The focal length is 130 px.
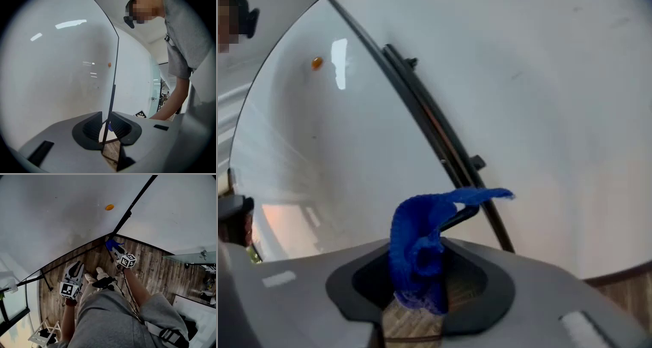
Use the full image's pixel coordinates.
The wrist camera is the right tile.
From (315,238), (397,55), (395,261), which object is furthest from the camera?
(315,238)

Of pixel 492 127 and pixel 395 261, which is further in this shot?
pixel 492 127

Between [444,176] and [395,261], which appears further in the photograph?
[444,176]

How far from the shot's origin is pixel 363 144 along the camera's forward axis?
20.2 cm

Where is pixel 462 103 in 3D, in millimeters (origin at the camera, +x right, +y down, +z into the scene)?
(44, -109, 187)

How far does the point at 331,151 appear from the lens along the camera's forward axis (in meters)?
0.205

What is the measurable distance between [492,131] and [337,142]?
0.905ft

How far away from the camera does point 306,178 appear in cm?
21.4

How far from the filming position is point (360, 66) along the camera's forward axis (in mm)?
181

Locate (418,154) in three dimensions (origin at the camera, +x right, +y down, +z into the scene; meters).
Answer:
(-0.026, -0.032, 0.203)

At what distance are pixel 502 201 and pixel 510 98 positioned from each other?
173mm

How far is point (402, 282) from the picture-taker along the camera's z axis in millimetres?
79

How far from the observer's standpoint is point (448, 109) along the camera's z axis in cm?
18.8

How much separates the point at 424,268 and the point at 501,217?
0.173 m

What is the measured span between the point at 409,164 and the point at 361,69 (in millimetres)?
209

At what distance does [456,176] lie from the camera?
19.6cm

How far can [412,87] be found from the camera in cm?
18.0
